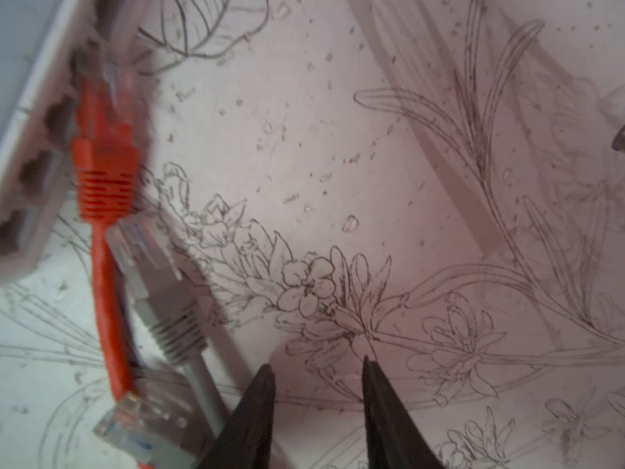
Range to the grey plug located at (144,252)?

Approximately 79 millimeters

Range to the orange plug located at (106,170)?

Approximately 74 millimeters

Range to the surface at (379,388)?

Approximately 79 millimeters

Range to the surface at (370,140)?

Approximately 96 millimeters

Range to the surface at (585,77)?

Approximately 109 millimeters

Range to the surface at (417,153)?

Approximately 100 millimeters

